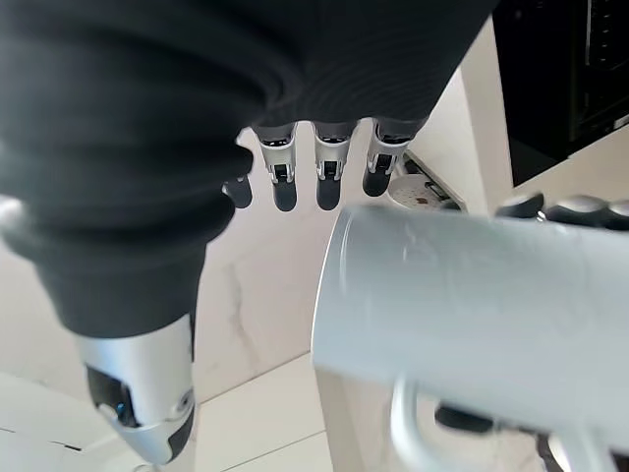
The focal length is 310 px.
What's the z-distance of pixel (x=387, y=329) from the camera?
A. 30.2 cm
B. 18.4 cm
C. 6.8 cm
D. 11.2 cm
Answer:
D.
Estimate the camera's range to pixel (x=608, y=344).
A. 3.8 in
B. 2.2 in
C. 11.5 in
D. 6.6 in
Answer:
A.
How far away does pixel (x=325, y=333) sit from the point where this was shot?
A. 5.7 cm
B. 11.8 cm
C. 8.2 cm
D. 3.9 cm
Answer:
B.
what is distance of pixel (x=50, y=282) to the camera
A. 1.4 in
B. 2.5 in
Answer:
B.
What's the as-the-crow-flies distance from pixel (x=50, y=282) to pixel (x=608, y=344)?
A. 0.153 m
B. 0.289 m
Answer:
A.
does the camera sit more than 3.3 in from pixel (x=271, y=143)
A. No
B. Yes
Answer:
B.
